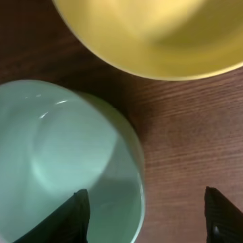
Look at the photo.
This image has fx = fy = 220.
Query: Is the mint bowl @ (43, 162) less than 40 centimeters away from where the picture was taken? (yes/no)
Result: Yes
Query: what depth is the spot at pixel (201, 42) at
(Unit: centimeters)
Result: 12.2
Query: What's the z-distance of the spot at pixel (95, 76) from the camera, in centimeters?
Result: 15.3
